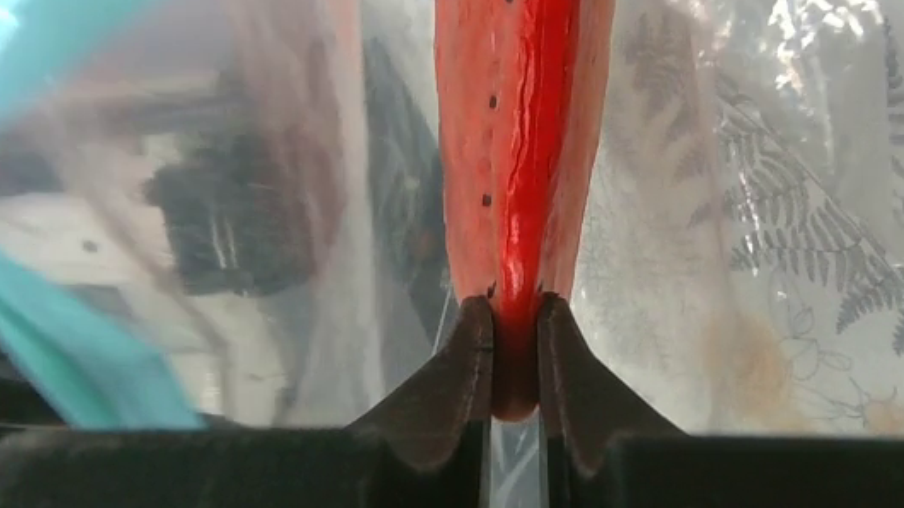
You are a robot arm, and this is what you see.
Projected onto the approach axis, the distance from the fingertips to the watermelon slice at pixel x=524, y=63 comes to 2.0 centimetres.
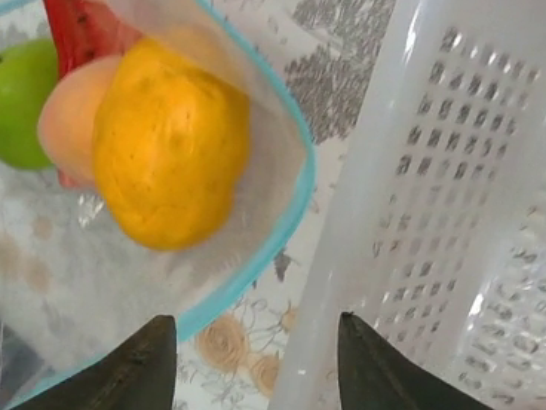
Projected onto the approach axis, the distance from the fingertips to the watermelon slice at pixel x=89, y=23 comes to 21.8 centimetres.
